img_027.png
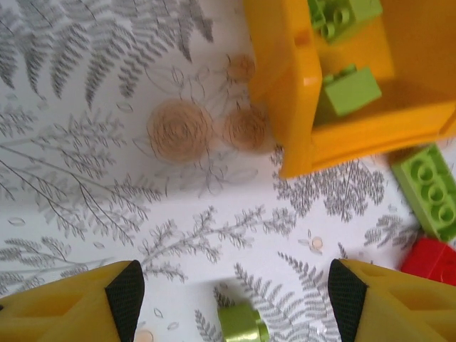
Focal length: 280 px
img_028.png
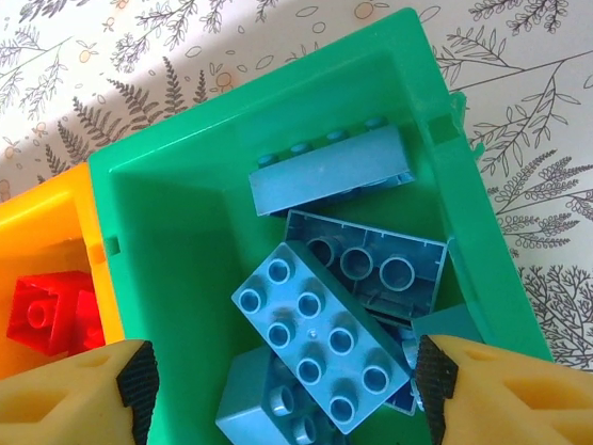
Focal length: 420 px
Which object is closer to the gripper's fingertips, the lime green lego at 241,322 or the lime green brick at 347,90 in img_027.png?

The lime green lego

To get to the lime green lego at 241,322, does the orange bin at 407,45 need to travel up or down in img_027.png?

Down

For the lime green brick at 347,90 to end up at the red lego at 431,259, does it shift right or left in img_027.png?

Right

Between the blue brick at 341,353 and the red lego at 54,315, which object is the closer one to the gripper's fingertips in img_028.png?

The blue brick

